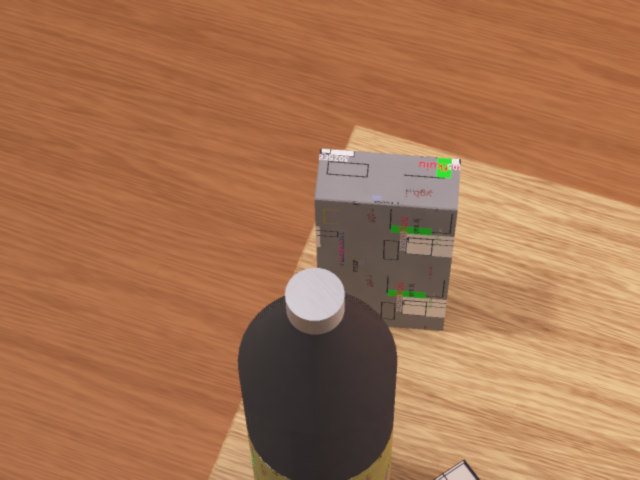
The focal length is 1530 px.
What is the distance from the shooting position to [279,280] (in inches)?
84.36

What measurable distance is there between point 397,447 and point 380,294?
0.351 feet

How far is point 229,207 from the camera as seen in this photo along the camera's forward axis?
220.2 centimetres

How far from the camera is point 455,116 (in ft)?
7.456

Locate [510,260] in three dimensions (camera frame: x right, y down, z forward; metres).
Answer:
(0.141, 0.015, 1.138)

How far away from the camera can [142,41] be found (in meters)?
2.350

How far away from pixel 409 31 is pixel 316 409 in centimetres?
159.9

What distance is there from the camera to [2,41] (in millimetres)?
2354

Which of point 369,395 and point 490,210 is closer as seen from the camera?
point 369,395

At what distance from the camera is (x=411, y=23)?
7.737 feet

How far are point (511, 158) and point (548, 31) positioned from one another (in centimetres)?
24.0

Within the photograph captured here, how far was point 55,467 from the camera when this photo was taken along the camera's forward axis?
2012 millimetres

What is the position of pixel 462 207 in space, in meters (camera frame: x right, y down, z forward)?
(0.108, -0.025, 1.161)

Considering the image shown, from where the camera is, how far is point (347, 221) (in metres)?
0.985

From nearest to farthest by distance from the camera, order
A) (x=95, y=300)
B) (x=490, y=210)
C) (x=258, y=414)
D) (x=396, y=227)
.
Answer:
1. (x=258, y=414)
2. (x=396, y=227)
3. (x=490, y=210)
4. (x=95, y=300)

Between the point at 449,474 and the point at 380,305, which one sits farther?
the point at 380,305

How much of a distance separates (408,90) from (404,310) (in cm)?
124.3
